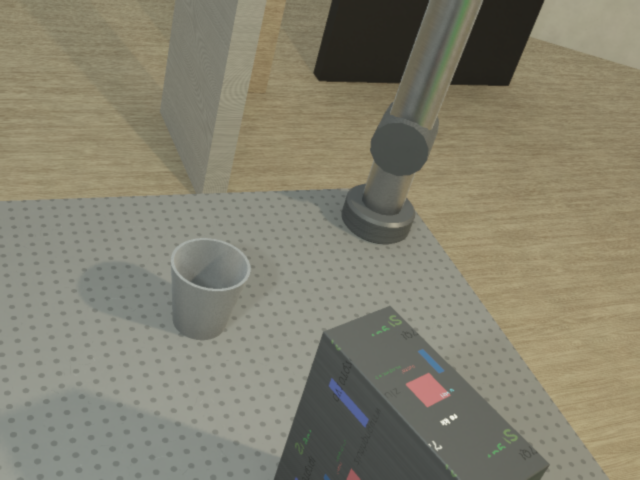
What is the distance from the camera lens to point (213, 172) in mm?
2333

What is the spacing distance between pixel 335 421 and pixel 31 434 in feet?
0.949

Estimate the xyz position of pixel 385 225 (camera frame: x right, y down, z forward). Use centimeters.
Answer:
(8.3, -1.8, 105.3)

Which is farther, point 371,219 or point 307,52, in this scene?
point 307,52

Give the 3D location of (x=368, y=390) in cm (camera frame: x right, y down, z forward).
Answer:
(3.4, 10.5, 58.1)

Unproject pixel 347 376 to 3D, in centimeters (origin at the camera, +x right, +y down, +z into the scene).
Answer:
(2.0, 9.7, 59.6)

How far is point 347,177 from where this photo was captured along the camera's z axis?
2688 mm

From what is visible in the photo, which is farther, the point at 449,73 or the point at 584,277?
the point at 584,277

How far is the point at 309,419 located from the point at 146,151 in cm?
199.8

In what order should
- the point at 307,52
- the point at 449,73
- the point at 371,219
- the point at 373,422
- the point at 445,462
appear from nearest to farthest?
the point at 445,462 → the point at 373,422 → the point at 449,73 → the point at 371,219 → the point at 307,52

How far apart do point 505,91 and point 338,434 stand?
3.076 m

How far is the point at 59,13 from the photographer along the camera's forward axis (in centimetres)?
309.9

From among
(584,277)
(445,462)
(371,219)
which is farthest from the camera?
(584,277)

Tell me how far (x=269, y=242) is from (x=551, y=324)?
1.518 meters

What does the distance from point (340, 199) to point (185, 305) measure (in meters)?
0.361

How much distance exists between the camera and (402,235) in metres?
1.076

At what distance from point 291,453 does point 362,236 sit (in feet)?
1.421

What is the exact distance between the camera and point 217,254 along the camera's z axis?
878 mm

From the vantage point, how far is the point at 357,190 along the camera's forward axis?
1095 millimetres

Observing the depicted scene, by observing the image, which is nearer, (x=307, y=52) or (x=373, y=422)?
(x=373, y=422)

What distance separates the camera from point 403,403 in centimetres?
56.9

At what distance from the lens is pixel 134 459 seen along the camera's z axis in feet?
2.419

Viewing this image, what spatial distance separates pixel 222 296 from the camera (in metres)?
0.821
